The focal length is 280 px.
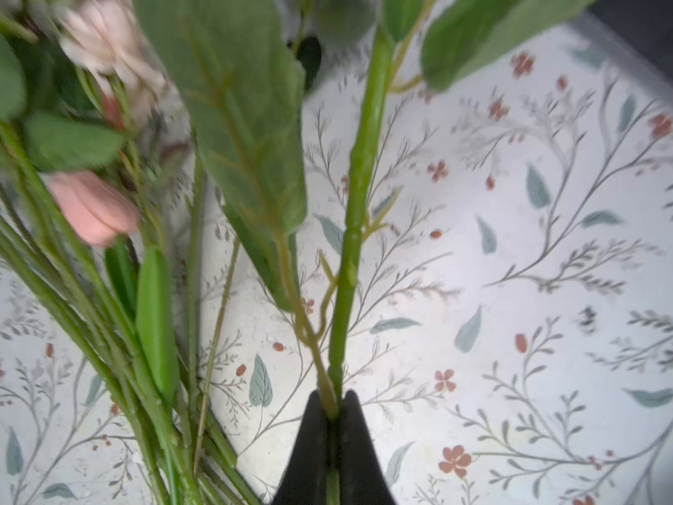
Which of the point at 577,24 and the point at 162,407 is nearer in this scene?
the point at 162,407

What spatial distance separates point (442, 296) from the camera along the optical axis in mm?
191

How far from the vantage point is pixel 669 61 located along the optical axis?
0.630 ft

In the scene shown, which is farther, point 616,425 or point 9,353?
point 9,353

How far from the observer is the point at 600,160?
7.40 inches

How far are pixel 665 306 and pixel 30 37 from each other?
1.375ft

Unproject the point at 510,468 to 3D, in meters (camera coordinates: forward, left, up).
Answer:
(0.180, -0.108, -0.126)

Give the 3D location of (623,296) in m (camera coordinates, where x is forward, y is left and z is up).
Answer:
(0.180, -0.182, -0.026)

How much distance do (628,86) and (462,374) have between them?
214mm

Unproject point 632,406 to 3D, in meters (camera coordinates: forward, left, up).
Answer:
(0.176, -0.180, -0.088)

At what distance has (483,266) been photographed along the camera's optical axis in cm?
19.0

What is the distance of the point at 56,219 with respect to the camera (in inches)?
6.87

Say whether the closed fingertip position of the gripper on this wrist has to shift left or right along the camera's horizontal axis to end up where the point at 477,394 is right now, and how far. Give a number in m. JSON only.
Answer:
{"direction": "right", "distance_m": 0.092}

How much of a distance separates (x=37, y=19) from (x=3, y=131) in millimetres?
71

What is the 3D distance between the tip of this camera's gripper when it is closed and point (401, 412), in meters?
0.115

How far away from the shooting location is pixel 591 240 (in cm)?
18.5

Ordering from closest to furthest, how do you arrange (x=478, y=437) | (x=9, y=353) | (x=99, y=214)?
(x=99, y=214), (x=478, y=437), (x=9, y=353)

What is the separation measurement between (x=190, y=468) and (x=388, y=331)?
0.145 metres

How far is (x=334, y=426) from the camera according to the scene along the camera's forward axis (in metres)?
0.082

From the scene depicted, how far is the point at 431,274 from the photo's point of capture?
0.634 feet

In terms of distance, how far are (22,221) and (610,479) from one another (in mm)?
442

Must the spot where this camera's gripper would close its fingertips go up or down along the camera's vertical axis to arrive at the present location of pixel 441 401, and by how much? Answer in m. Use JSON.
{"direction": "down", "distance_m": 0.042}

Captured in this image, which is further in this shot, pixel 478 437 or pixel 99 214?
pixel 478 437

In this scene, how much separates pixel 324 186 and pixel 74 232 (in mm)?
158

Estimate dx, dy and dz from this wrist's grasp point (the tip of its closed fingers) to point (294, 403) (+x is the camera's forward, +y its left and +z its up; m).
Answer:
(0.100, 0.027, -0.048)

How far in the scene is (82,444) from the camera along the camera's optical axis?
8.16 inches

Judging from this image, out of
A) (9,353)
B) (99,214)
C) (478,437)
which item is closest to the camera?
(99,214)
